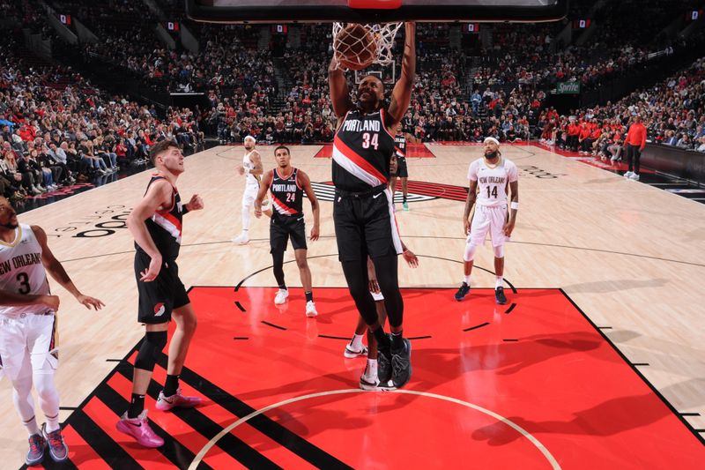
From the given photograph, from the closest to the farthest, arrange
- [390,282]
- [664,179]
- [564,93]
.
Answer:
1. [390,282]
2. [664,179]
3. [564,93]

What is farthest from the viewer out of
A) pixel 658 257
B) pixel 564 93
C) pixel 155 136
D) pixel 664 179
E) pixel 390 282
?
pixel 564 93

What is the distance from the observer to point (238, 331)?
5996 millimetres

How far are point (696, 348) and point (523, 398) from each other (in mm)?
2165

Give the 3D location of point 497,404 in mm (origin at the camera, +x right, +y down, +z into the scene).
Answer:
(1099, 1282, 4555)

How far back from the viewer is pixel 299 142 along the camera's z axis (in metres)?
27.3

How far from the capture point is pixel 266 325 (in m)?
6.16

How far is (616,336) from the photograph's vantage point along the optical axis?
5.92m

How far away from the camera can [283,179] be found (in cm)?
666

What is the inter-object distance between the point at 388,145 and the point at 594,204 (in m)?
10.2

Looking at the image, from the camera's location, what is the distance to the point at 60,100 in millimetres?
21891

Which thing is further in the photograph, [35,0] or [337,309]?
[35,0]

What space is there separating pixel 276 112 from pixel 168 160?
26.7 m

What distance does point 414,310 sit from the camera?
6.61m

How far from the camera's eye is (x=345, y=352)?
5.46 m

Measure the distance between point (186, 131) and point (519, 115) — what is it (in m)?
15.4

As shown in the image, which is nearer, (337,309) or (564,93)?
(337,309)

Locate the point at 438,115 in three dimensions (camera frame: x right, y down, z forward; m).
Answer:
(4.04, -5.63, 28.25)

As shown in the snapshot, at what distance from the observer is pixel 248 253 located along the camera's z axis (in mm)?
9055

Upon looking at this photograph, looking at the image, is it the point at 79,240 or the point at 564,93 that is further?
the point at 564,93

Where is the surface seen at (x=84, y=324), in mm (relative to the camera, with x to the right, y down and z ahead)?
(-2805, 939, 6281)

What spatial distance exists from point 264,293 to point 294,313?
0.81 metres

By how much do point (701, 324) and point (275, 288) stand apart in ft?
15.5
